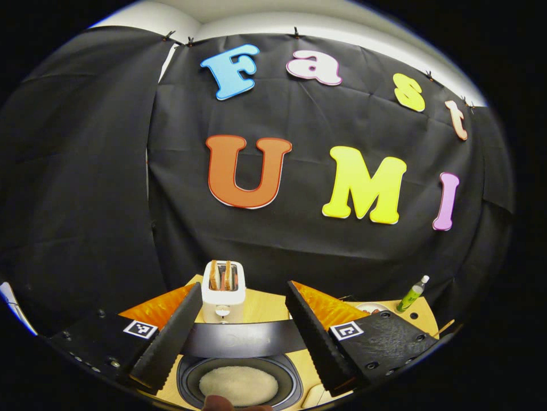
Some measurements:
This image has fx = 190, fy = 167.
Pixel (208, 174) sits 59.5 centimetres from the camera.
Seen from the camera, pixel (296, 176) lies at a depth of 58.6 centimetres.
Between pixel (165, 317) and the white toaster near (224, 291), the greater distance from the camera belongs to the white toaster near (224, 291).
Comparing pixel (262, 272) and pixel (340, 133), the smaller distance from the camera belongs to pixel (340, 133).
